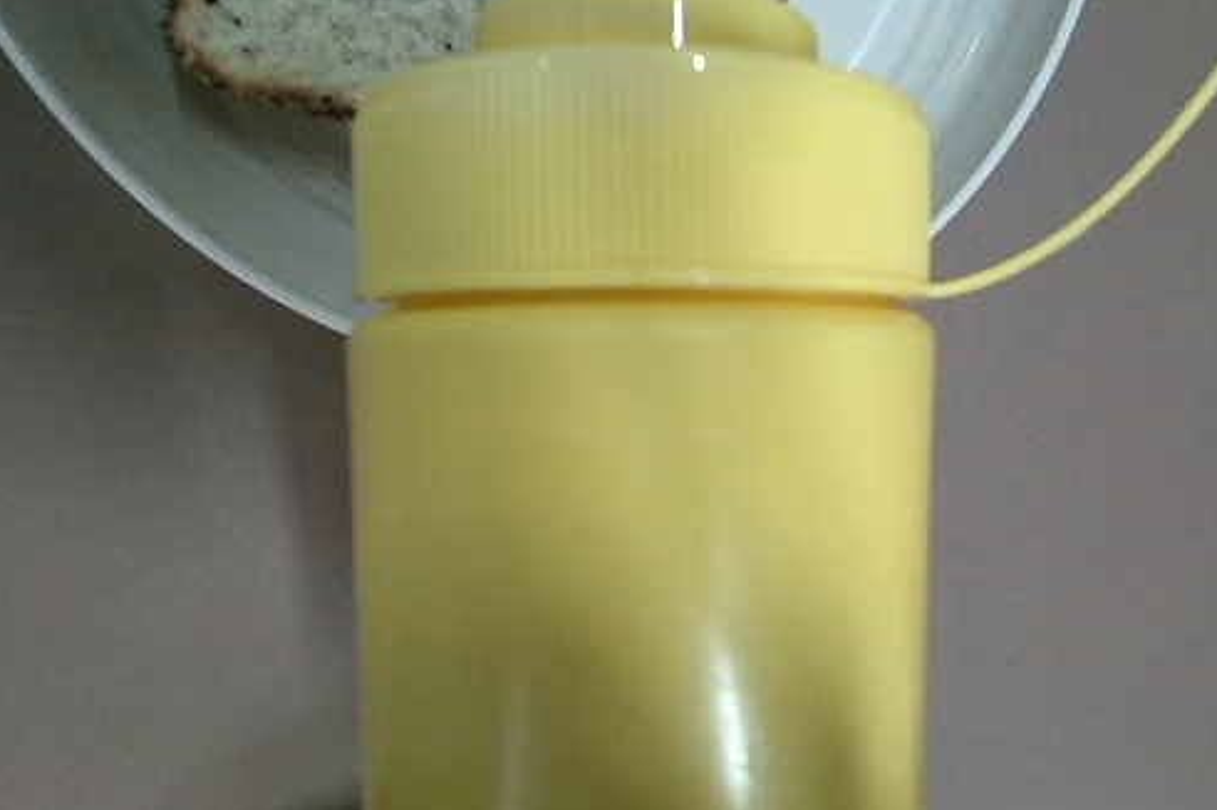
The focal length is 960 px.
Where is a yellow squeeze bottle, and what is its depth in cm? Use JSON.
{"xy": [640, 380], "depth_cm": 7.6}
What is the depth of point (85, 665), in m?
0.222
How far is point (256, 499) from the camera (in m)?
0.216
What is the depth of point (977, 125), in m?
0.199
